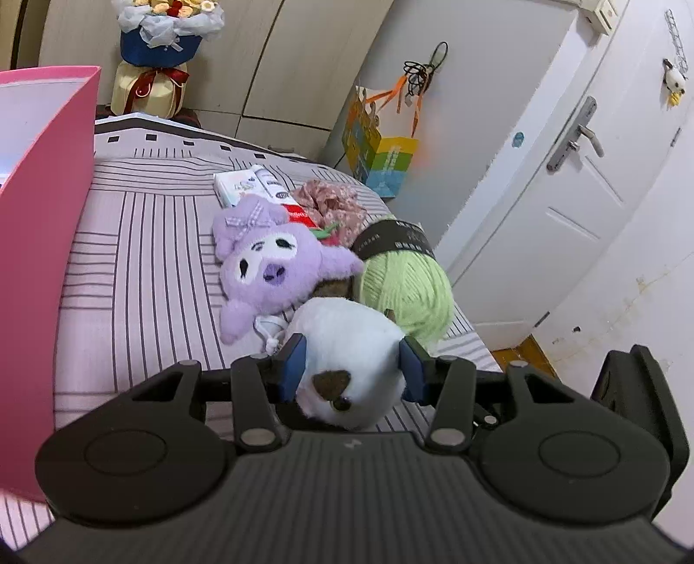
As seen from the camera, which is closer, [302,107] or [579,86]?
[579,86]

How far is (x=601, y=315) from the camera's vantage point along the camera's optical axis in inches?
44.34

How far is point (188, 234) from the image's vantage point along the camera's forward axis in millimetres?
254

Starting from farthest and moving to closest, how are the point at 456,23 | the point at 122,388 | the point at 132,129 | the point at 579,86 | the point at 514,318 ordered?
the point at 514,318
the point at 456,23
the point at 579,86
the point at 132,129
the point at 122,388

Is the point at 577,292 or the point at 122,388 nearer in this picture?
the point at 122,388

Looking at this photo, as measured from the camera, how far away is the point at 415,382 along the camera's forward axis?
11.9 cm

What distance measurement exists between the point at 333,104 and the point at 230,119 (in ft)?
1.207

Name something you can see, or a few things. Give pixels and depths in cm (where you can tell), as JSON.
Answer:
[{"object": "white door", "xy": [577, 182], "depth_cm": 72.7}, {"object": "striped bed", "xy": [143, 243], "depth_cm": 22.4}, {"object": "pink box", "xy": [44, 260]}, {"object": "purple plush", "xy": [278, 260], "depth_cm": 21.5}, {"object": "green yarn ball", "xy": [408, 286], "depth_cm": 23.2}, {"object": "small packet", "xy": [243, 185], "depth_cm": 29.7}]

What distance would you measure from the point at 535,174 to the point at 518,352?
113.5 cm

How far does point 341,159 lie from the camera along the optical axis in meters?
1.089

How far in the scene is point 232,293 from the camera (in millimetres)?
212

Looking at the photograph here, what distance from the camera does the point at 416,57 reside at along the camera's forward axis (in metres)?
0.790

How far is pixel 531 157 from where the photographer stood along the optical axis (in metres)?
0.615

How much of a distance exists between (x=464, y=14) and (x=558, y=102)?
0.365 metres

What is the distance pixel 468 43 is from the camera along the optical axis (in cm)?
62.6

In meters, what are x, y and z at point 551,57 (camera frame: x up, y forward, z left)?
(0.421, 0.448, -0.403)

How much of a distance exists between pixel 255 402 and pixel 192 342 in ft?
0.461

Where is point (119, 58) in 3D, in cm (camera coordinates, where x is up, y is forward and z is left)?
(57.7, 57.5, 63.5)
